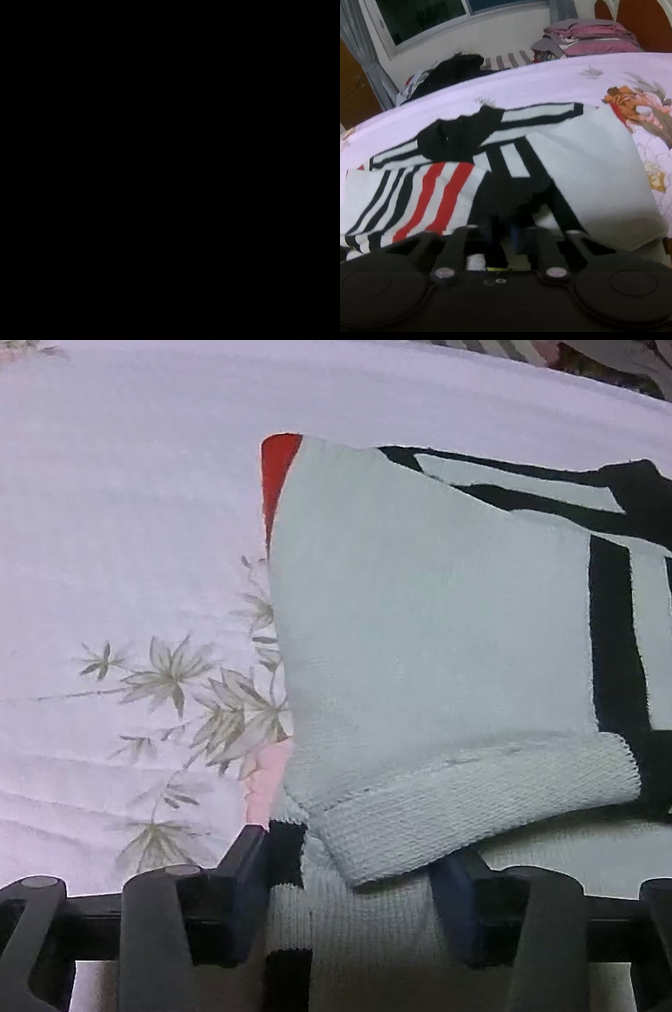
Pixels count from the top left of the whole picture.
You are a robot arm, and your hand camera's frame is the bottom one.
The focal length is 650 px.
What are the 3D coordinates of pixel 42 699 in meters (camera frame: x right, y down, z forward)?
(-0.089, 0.007, 0.182)

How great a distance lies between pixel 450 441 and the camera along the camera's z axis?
32.9 centimetres

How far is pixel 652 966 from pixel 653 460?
375mm

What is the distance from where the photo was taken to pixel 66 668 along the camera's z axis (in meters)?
0.191

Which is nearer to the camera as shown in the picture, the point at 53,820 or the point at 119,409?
the point at 53,820

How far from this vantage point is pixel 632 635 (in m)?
0.211

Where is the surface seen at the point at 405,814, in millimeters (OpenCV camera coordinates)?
(16, 31, 143)

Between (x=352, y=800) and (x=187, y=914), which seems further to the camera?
(x=352, y=800)

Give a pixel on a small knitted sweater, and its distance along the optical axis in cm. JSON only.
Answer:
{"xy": [440, 643], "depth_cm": 19.4}

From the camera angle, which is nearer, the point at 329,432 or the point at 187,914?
the point at 187,914

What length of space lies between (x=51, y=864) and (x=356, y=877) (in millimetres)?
76

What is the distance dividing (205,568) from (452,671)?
10.2 cm

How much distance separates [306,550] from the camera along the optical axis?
0.217 metres

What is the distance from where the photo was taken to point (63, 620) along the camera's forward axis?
0.205 m

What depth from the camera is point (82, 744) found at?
17.4 cm

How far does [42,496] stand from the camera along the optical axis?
25.1 centimetres

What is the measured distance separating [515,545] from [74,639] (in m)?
0.159

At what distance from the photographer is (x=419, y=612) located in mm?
203
